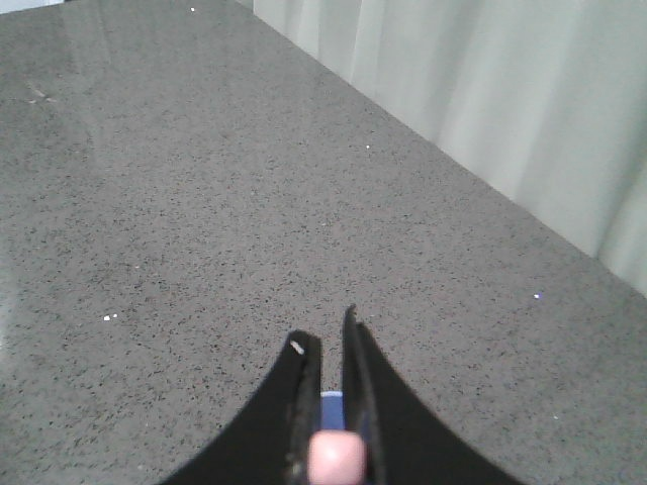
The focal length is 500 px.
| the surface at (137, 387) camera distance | 41.7 cm |
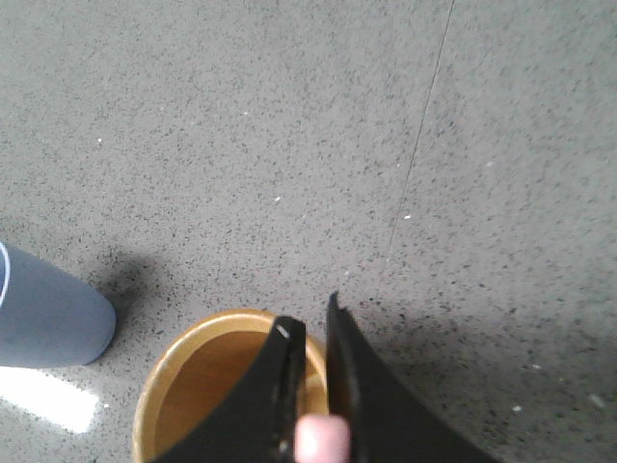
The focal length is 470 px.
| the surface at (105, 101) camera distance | 49.6 cm |
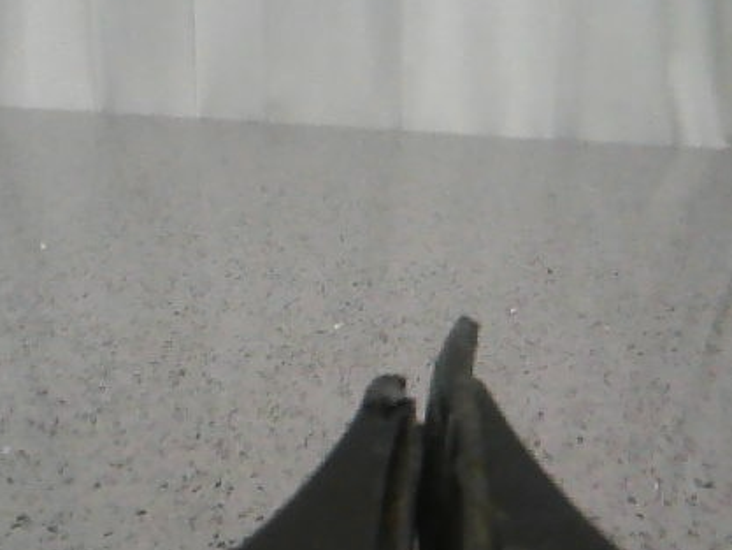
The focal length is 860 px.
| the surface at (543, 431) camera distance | 31.5 cm |
